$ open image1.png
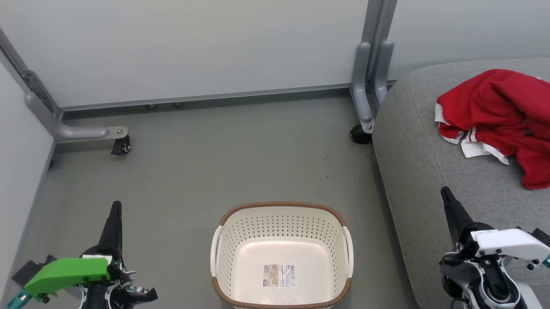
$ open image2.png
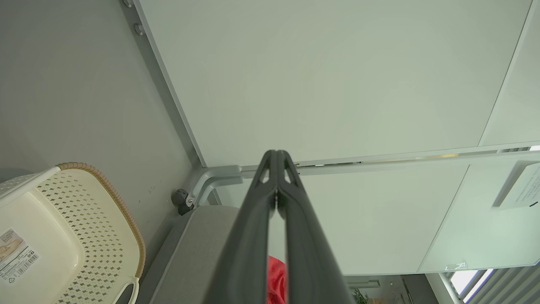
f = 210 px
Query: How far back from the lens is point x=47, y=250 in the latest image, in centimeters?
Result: Its depth is about 38.3 centimetres.
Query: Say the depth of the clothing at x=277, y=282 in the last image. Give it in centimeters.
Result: Looks like 58.3 centimetres.
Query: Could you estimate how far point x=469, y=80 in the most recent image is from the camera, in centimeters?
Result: 64.7 centimetres or so.
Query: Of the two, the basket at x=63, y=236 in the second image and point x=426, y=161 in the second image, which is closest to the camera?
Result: The closer one is the basket at x=63, y=236 in the second image.
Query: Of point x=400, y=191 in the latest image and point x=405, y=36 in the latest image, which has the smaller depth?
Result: It's point x=405, y=36 in the latest image.
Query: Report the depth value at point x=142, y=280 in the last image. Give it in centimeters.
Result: It's about 58.6 centimetres away.
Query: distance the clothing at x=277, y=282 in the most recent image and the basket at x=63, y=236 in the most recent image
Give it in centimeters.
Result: About 53.3 centimetres apart.
